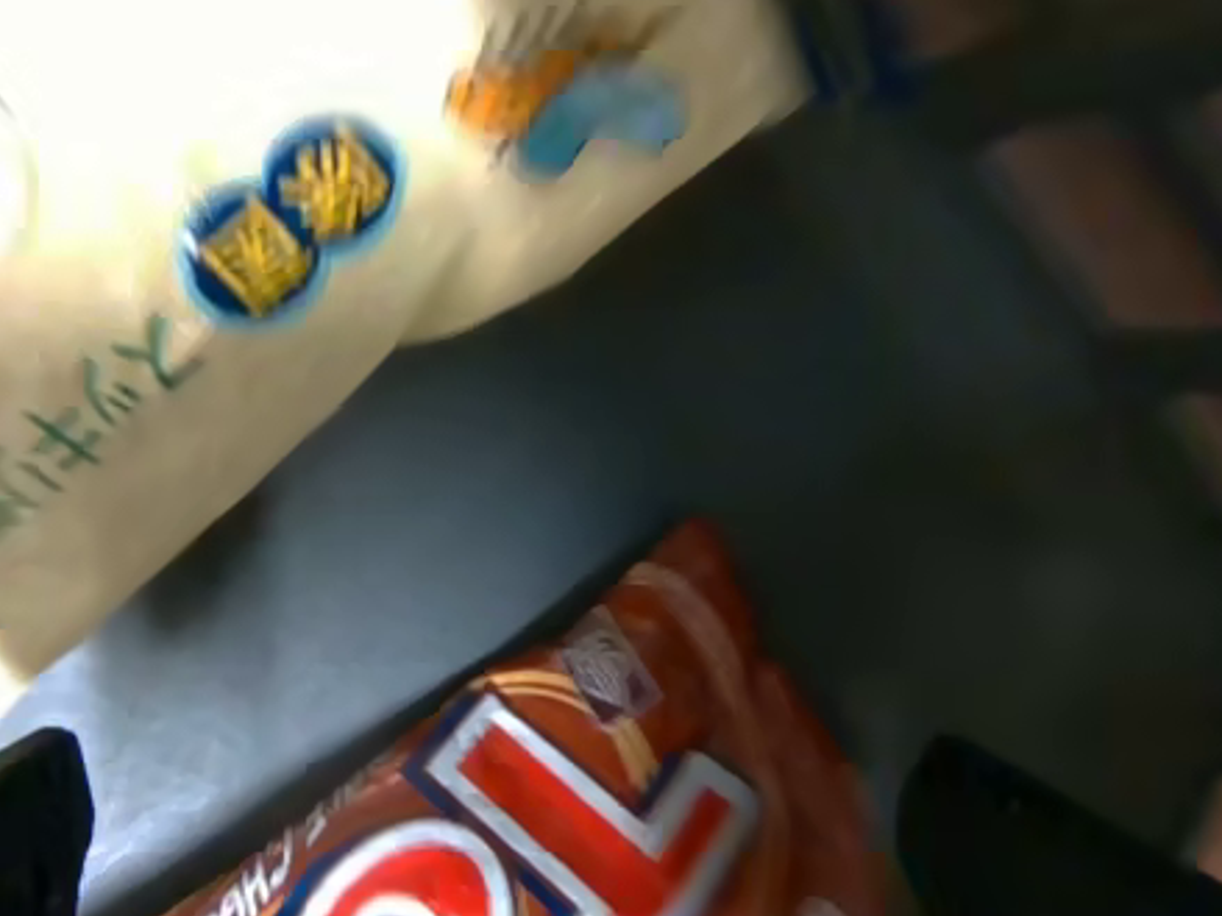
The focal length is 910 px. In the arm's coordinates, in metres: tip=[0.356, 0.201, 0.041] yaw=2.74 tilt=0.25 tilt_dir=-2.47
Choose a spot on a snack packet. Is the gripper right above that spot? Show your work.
Snack packet: pixel (611, 814)
Where the gripper would land: (467, 705)
Gap right in the picture ≈ 0.017 m
Gap up in the picture ≈ -0.011 m
Picture right, in the arm's axes = (cos(yaw), sin(yaw)) = (cos(2.74), sin(2.74)) = (-0.920, 0.391)
Picture up, in the arm's axes = (-sin(yaw), cos(yaw)) = (-0.391, -0.920)
Move = gap right * picture right + gap up * picture up = 0.017 * (-0.920, 0.391) + (-0.011) * (-0.391, -0.920) = (-0.011, 0.017) m
New position = tip + move = (0.356, 0.201) + (-0.011, 0.017) = (0.345, 0.218) m
Distance to move = sqrt((-0.011)^2 + 0.017^2) = 0.02025 m
Lined up (within 0.02 m)? 0.02025 >= 0.02, so no
